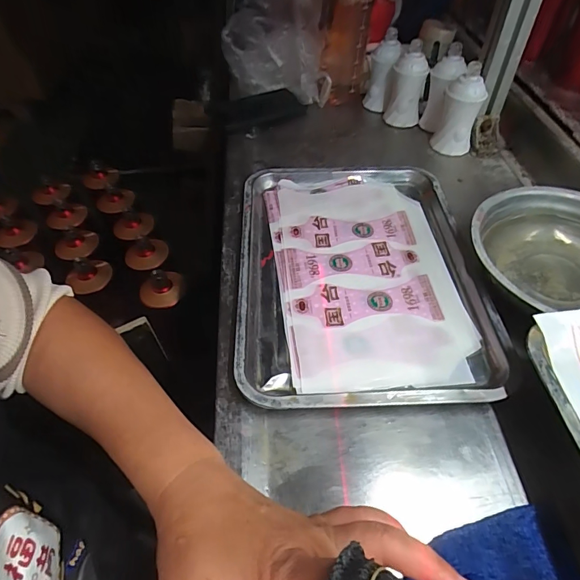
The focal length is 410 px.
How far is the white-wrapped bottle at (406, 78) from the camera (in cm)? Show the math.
Endpoints: (418, 38), (398, 128)
Actual size ≈ 14.6 cm
Size in pixels = sqrt((418 - 398)^2 + (128 - 38)^2) = 92 px
Distance from the camera = focal length * actual size / size in pixels = 410 * 14.6 / 92 = 65.1 cm
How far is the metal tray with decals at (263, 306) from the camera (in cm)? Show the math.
Endpoints: (234, 333), (507, 333)
Actual size ≈ 30.7 cm
Size in pixels = 507 - 234 = 273 px
Distance from the camera = focal length * actual size / size in pixels = 410 * 30.7 / 273 = 46.1 cm
